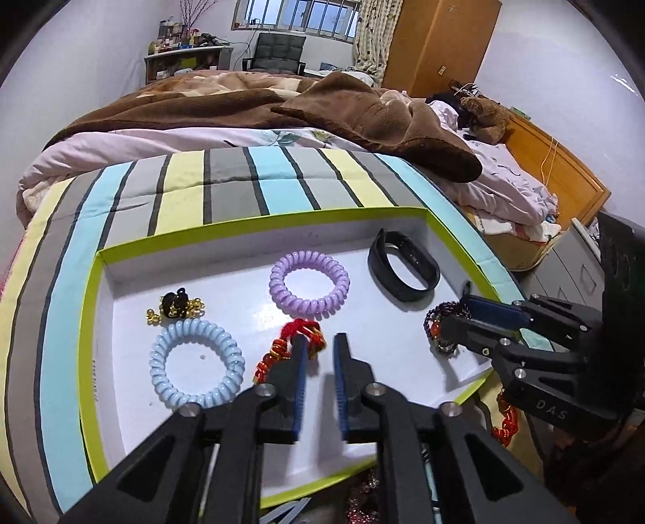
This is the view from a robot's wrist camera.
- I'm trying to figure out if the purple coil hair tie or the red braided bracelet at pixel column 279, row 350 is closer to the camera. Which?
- the red braided bracelet
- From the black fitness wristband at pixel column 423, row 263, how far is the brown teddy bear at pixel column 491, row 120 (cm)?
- approx. 150 centimetres
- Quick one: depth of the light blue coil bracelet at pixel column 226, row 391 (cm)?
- approx. 11 centimetres
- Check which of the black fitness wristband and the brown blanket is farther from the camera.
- the brown blanket
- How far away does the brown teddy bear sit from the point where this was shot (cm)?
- approx. 96 centimetres
